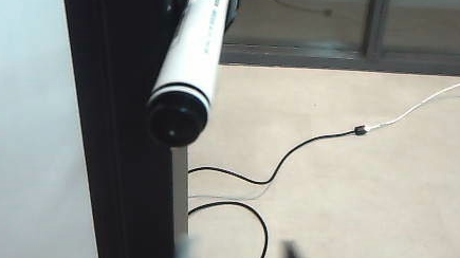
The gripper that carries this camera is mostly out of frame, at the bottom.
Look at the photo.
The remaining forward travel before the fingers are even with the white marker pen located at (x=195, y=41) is 0.059 meters.
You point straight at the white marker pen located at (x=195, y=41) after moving 0.018 meters left and 0.013 meters up.
